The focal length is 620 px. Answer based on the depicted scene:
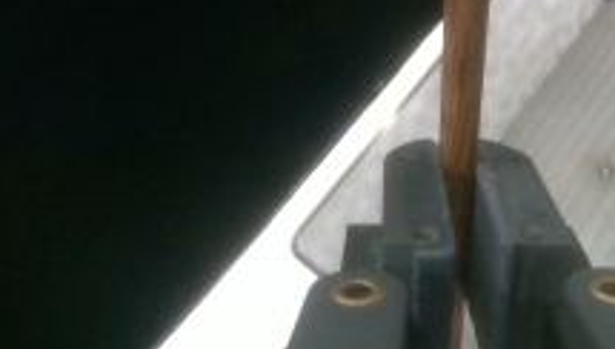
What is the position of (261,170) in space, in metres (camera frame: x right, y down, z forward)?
(-0.040, -0.004, 0.585)

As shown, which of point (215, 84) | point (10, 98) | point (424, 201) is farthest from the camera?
point (215, 84)

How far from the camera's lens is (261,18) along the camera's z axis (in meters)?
0.540

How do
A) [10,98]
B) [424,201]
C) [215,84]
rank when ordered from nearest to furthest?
[424,201], [10,98], [215,84]

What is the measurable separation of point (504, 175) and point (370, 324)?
3.8 centimetres

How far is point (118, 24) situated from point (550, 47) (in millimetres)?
319

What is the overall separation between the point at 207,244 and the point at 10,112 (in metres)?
0.194

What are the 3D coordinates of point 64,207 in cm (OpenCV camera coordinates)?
(-18.7, 2.5, 51.9)

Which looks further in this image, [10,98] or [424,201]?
[10,98]

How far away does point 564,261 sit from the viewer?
71mm

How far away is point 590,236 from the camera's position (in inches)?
11.30

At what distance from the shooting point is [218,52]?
1.750 feet

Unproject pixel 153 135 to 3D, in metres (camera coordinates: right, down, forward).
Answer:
(-0.124, -0.032, 0.532)

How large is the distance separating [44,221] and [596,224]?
0.410 metres

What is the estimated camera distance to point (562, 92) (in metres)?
0.350

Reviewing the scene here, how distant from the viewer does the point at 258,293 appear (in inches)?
16.69

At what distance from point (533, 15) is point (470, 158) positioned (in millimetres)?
293

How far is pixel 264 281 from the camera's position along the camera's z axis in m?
0.426

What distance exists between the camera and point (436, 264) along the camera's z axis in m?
0.073

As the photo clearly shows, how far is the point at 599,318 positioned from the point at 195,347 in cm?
39.8

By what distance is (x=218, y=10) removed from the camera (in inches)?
20.53

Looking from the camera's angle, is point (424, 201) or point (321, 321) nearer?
point (321, 321)
